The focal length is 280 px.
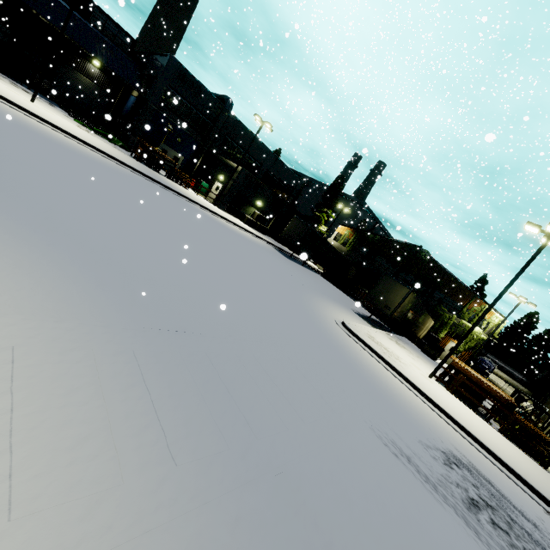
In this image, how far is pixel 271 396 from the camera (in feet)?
17.6

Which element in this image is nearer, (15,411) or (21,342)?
(15,411)

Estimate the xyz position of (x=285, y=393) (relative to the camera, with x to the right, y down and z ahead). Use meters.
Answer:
(0.23, 2.49, 5.79)

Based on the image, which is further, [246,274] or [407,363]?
[407,363]

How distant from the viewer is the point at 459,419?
1125 cm

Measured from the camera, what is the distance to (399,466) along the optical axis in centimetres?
593

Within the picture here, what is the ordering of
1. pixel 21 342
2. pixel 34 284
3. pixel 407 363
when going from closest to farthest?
pixel 21 342, pixel 34 284, pixel 407 363

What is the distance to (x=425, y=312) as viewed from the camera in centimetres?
2753

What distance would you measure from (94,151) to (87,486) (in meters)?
19.9

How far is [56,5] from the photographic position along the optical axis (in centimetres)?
2491

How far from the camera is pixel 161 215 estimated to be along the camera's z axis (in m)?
13.0

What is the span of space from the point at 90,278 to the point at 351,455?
600cm

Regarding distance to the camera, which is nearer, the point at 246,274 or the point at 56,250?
the point at 56,250

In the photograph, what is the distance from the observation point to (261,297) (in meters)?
10.9

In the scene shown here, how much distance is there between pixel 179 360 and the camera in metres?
4.68

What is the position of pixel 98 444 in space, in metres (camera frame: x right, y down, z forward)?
(-1.81, 1.74, 2.81)

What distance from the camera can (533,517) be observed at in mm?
7777

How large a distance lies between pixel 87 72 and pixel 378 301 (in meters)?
37.9

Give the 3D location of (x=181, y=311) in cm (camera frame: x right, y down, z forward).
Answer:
(-210, 82, 620)

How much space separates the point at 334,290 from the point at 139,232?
23.6 meters

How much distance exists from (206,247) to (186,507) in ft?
35.8

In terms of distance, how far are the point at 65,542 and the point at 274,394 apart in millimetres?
3779

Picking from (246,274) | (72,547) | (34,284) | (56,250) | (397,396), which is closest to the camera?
(72,547)
